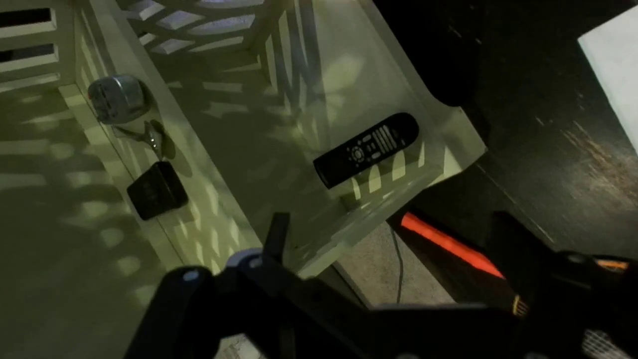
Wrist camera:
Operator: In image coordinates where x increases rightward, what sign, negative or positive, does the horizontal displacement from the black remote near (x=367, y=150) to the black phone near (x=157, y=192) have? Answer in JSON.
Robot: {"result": "negative"}
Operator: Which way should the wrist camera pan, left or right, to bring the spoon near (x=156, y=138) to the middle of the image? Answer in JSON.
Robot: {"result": "left"}
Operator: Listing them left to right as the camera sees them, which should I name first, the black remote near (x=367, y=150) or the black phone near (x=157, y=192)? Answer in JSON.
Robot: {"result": "the black phone"}
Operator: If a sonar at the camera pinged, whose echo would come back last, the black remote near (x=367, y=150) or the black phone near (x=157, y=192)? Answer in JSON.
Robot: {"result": "the black remote"}
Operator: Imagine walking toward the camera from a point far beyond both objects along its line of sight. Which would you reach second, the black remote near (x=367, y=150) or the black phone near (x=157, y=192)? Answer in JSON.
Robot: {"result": "the black phone"}
